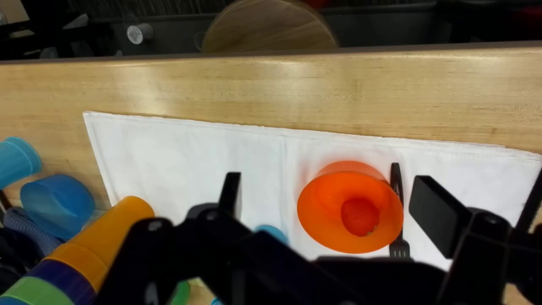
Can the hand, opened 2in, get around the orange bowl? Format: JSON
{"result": false}

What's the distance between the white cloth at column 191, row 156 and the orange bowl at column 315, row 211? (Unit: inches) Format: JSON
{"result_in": 7.6}

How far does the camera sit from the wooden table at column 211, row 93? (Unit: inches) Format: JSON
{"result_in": 15.5}

